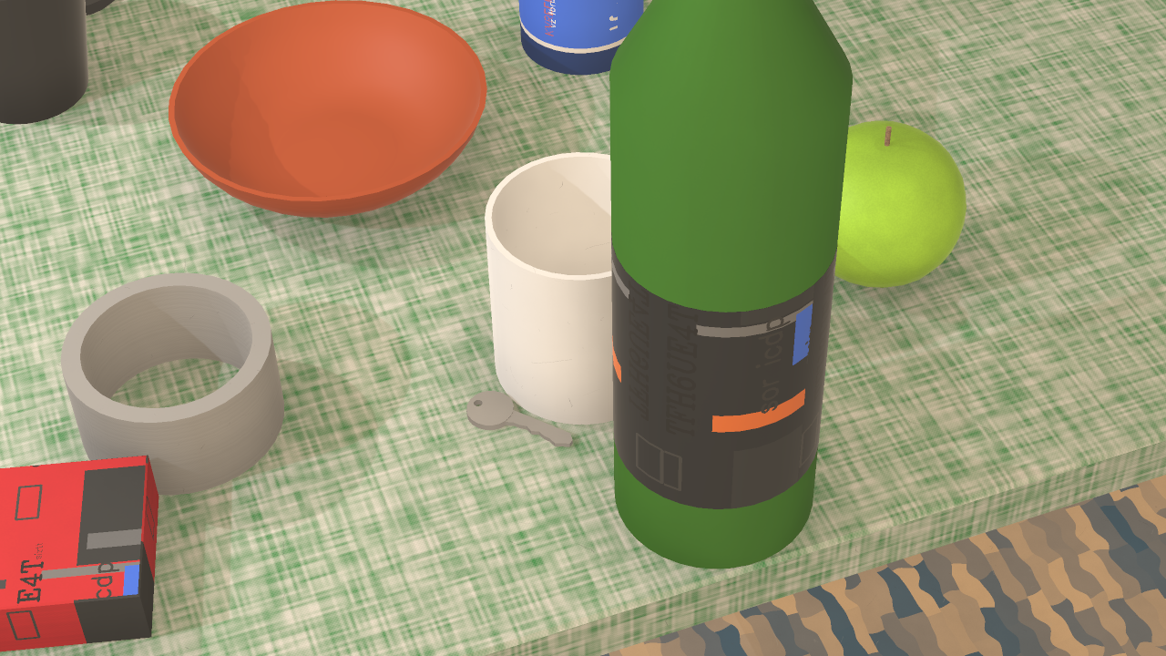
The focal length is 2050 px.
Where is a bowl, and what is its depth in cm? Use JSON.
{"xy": [328, 107], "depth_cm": 109.7}
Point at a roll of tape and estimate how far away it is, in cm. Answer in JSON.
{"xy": [165, 334], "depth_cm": 95.9}
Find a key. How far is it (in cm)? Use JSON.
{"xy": [505, 414], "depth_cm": 94.0}
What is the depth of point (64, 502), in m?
0.873
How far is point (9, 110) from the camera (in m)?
1.089
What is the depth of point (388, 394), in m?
0.954
